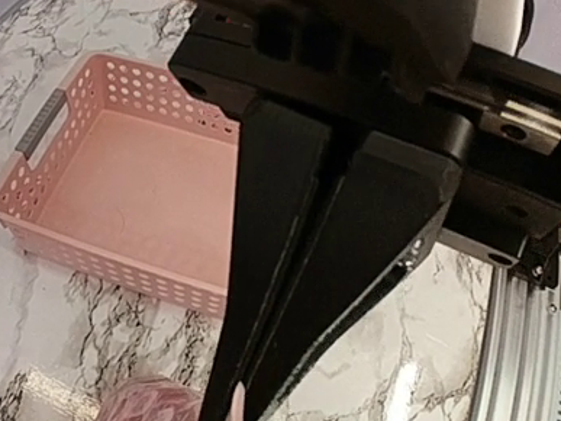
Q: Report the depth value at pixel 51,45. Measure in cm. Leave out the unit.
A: 56.5
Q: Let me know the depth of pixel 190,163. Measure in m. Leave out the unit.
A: 0.503
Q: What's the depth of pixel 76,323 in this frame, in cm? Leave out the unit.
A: 39.7
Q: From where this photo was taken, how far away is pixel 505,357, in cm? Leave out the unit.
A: 45.5
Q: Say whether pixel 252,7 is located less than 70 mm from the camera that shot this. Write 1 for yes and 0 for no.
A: 0
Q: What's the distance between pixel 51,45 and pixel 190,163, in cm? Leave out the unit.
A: 27.0
